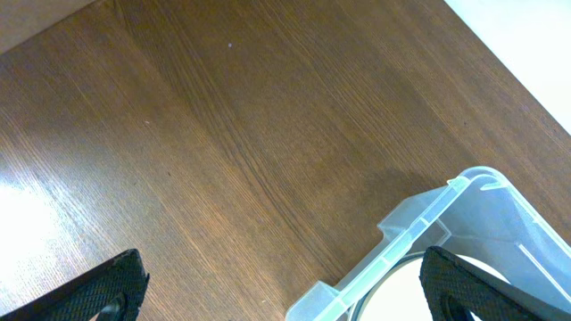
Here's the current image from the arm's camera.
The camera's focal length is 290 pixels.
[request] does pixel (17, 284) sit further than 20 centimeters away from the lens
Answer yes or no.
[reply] Yes.
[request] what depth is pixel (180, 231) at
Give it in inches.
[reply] 14.3 inches.
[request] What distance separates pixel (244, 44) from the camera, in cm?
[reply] 41.9 centimeters.
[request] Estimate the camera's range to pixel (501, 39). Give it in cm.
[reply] 42.8 centimeters.
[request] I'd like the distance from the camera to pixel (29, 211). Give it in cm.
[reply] 35.3 centimeters.
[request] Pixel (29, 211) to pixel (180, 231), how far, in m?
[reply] 0.185 meters.
